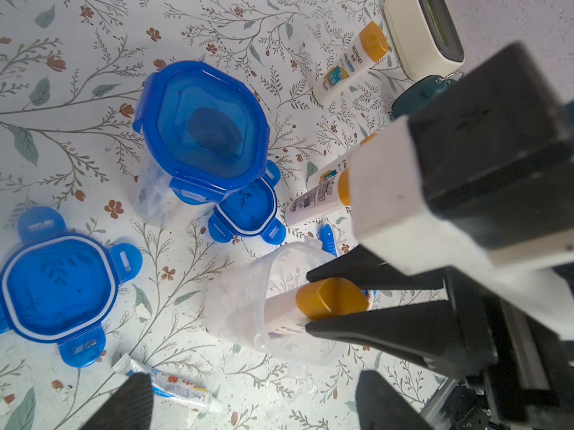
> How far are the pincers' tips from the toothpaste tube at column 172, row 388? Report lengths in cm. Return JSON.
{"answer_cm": 19.8}
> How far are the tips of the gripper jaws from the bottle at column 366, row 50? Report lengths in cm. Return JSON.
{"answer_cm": 40.8}
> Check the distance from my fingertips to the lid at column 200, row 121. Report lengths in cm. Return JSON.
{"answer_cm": 14.7}
